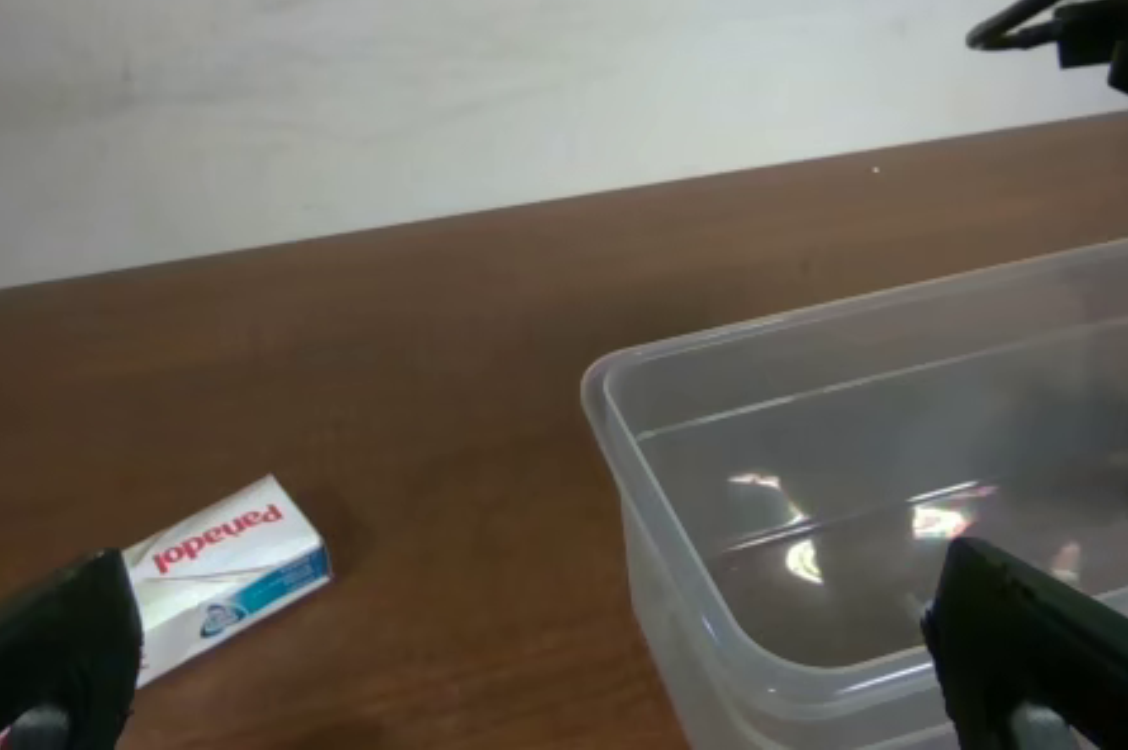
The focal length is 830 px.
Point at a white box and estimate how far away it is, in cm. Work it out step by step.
Location: (239, 561)
Endpoints: (181, 523), (239, 629)
Span in the image = √((239 - 181)² + (629 - 523)²) = 121 px
Physical span ≈ 4.6 cm
Distance = focal length · physical span / span in the image = 830 · 4.6 / 121 = 31.6 cm
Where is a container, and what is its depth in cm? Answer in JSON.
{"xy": [830, 434], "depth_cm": 29.9}
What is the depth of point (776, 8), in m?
0.601
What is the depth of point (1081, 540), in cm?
30.5
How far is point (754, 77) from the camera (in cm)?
62.2
